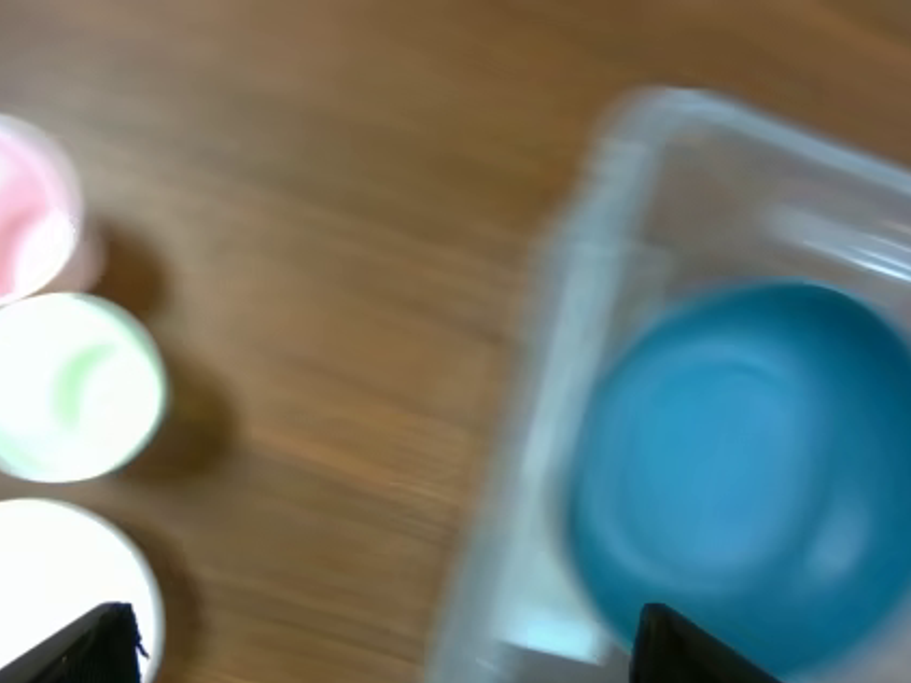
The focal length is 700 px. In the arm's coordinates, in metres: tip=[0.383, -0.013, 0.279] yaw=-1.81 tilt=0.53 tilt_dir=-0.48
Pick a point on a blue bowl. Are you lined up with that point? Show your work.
Blue bowl: at (765, 464)
Spot straight below the gripper: (314, 481)
Gap right in the image: about 0.250 m
Gap up in the image: about 0.012 m
Image right, in the arm's axes = (cos(yaw), sin(yaw)) = (cos(-1.81), sin(-1.81)) = (-0.237, -0.972)
Image up, in the arm's axes = (-sin(yaw), cos(yaw)) = (0.972, -0.237)
Move = gap right * image right + gap up * image up = 0.250 * (-0.237, -0.972) + 0.012 * (0.972, -0.237) = (-0.048, -0.246) m
New position = tip + move = (0.383, -0.013) + (-0.048, -0.246) = (0.335, -0.259) m
Distance to move = sqrt((-0.048)^2 + (-0.246)^2) = 0.251 m
Lined up (within 0.02 m)? 0.251 >= 0.02, so no
